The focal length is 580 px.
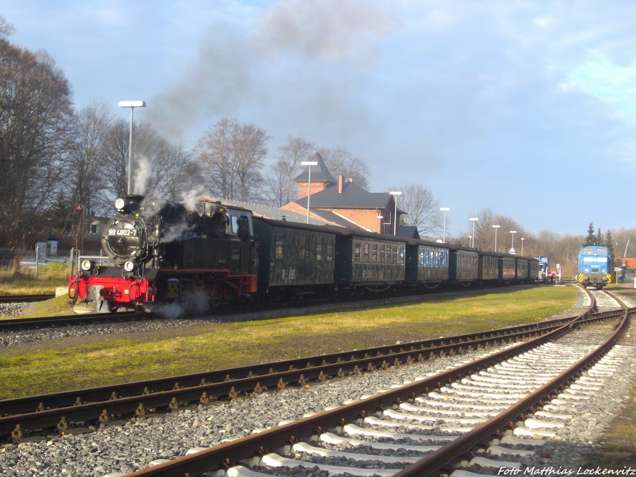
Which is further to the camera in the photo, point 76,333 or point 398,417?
point 76,333

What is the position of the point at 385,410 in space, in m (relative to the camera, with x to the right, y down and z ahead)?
(0.81, 2.07, 6.91)

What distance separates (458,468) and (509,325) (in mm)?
14657

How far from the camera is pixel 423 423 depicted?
21.4ft

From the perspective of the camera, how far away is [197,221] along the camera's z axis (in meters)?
17.1

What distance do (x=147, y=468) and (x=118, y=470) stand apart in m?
0.46

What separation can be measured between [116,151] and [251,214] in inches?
1009

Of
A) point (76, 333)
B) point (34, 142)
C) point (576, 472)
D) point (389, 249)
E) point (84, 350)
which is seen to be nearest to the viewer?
point (576, 472)

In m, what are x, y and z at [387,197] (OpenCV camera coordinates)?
(8.59, -5.00, 70.88)

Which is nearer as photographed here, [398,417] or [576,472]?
[576,472]

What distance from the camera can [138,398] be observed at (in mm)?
6727

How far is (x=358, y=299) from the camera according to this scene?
25.7 metres

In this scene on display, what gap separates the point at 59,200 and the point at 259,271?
27320mm

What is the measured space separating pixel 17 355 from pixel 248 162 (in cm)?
2137

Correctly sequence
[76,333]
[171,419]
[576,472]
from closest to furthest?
[576,472] < [171,419] < [76,333]

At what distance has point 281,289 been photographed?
2195 cm

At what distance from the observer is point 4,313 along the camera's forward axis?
18.2 metres

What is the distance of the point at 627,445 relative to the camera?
5.75 m

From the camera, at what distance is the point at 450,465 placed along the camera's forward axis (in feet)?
16.0

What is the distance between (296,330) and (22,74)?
97.7 feet

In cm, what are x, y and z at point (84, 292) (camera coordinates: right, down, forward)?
(-630, 147, 1552)

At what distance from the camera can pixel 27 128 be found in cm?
3628

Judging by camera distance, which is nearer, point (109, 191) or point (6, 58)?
point (6, 58)
